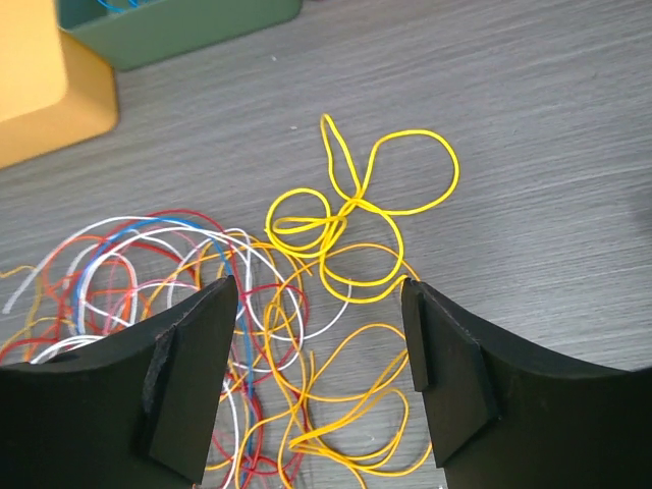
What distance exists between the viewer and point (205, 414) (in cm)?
11.3

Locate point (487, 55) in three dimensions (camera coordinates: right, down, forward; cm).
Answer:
(11.8, -13.9, 29.2)

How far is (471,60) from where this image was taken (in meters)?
0.294

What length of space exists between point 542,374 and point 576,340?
0.237 m

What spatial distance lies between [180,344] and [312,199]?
8.60 inches

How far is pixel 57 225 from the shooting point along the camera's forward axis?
13.61 inches

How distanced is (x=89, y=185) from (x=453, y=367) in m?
0.353

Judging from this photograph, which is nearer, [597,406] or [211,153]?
[597,406]

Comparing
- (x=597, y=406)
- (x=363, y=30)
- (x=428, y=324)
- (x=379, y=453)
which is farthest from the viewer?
(x=363, y=30)

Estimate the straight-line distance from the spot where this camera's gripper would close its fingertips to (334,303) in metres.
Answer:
0.143

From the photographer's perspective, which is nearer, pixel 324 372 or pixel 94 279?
pixel 324 372

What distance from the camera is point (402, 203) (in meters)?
0.290

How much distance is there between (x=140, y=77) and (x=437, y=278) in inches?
11.99

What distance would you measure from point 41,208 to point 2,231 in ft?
0.144

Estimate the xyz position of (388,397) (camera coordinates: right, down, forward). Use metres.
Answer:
(0.042, 0.106, 0.274)

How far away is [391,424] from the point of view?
0.271 metres

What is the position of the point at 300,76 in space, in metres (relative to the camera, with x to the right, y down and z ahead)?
(-0.022, -0.134, 0.319)

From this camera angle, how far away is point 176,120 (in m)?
0.336

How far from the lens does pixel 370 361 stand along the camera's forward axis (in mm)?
280

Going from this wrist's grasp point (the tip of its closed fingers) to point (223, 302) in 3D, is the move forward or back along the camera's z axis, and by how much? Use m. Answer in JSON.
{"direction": "back", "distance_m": 0.019}

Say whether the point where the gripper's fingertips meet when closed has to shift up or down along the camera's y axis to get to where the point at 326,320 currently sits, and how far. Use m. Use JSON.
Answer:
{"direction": "down", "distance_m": 0.037}

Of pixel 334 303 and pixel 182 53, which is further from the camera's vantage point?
pixel 182 53

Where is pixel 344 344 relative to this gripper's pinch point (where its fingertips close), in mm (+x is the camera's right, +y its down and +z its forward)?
(15, 54, 135)

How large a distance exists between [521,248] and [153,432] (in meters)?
0.255

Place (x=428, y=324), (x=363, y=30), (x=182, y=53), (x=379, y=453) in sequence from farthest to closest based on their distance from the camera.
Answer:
1. (x=182, y=53)
2. (x=363, y=30)
3. (x=379, y=453)
4. (x=428, y=324)

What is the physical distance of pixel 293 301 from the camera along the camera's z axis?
28.6 centimetres

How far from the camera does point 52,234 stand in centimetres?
34.6
